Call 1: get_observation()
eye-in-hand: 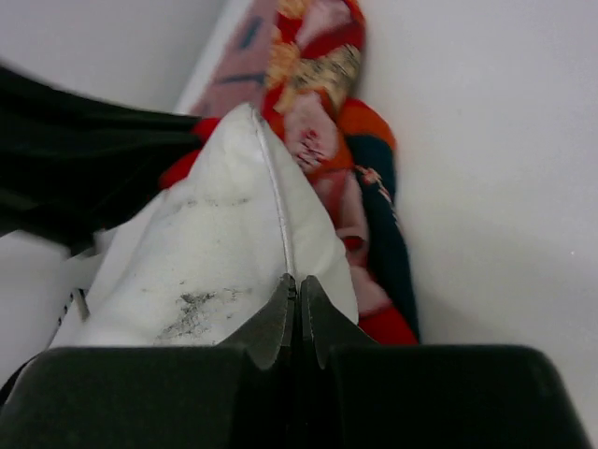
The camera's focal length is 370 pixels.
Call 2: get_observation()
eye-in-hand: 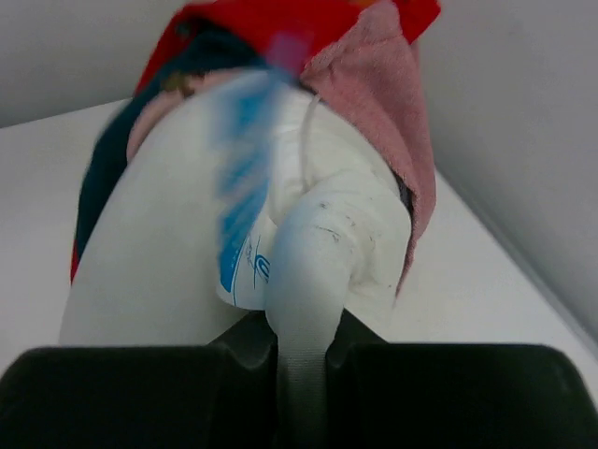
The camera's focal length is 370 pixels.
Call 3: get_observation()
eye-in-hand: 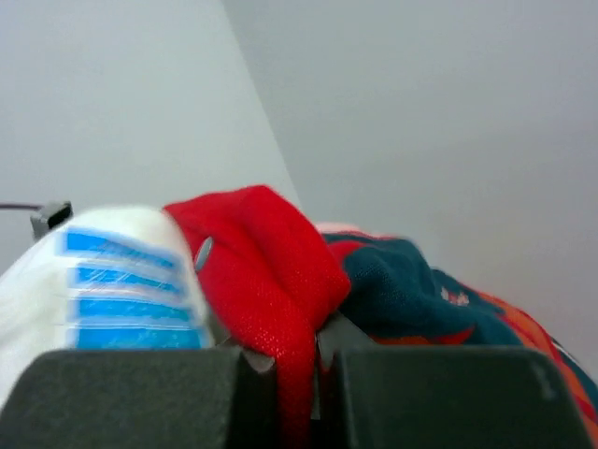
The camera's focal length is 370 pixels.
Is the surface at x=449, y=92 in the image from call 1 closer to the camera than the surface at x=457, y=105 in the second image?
yep

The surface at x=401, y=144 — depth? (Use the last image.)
0.708 meters

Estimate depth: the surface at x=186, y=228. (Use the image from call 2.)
0.124 meters

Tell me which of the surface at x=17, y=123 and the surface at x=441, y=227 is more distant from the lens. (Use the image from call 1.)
the surface at x=441, y=227

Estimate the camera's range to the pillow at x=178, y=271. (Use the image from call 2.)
0.124 meters

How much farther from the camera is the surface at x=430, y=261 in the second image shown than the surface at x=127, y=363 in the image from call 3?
0.479 meters

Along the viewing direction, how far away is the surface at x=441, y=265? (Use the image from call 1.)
0.256 meters

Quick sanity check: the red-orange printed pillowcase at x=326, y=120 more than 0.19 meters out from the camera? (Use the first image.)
yep

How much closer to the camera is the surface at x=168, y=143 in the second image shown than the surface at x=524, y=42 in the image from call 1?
0.130 meters

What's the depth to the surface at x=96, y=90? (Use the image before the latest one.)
0.600 meters

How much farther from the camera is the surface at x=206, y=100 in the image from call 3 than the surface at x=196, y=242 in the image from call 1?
0.712 meters

